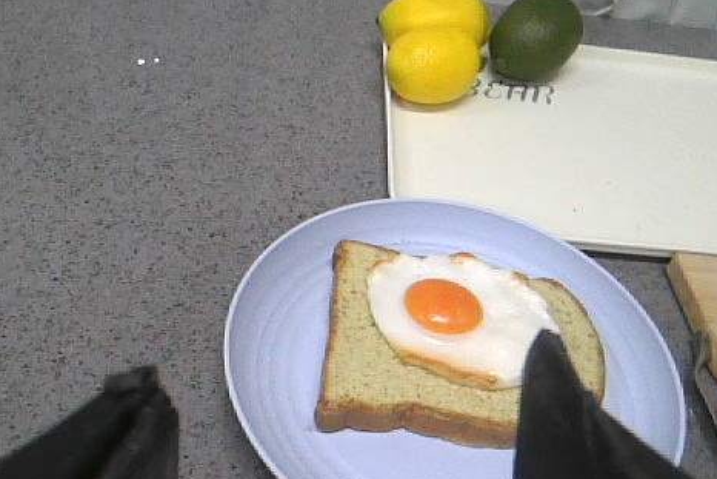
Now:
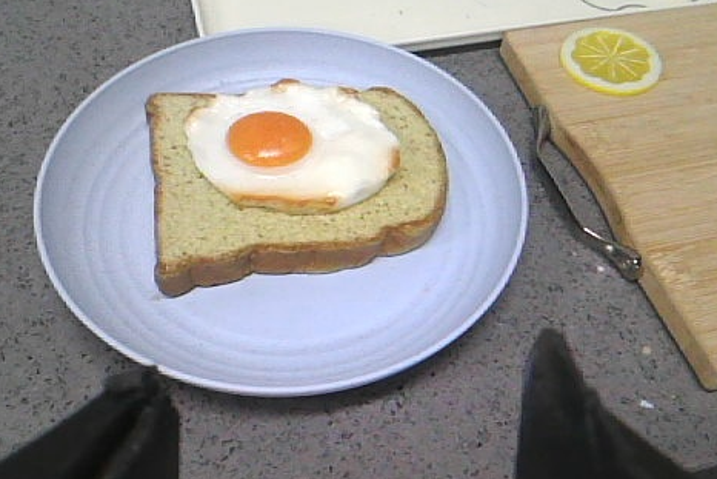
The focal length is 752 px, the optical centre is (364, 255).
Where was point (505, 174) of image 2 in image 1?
[663, 394]
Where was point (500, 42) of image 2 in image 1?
[669, 260]
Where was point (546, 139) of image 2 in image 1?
[704, 366]
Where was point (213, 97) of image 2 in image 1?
[396, 254]
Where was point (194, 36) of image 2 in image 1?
[385, 192]
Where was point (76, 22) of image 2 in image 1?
[283, 157]
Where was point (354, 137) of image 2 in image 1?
[521, 323]
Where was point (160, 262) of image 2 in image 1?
[324, 398]
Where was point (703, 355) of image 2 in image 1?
out of view
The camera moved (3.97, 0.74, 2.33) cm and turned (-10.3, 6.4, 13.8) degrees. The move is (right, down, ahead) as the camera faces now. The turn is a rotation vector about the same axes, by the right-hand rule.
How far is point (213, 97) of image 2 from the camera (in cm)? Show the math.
In image 1: (396, 254)
Lens distortion: small
Corrected for the turn = (396, 254) rotated by (10.3, -6.4, -13.8) degrees = (295, 121)
Disparity in x = 295 - 213 = 82 px
Pixels from centre = 295 - 364 = -69 px
Depth = (focal length * move right - pixels from centre * move ahead) / disparity = (752 * 3.97 - (-69) * 2.33) / 82 = (2985.44 - (-160.77)) / 82 = 3146.21 / 82 = 38.4 cm
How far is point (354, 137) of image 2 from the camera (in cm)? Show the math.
In image 1: (521, 323)
Lens distortion: small
Corrected for the turn = (521, 323) rotated by (10.3, -6.4, -13.8) degrees = (431, 160)
Disparity in x = 431 - 354 = 77 px
Pixels from centre = 431 - 364 = 67 px
Depth = (focal length * move right - pixels from centre * move ahead) / disparity = (752 * 3.97 - 67 * 2.33) / 77 = (2985.44 - 156.11) / 77 = 2829.33 / 77 = 36.7 cm
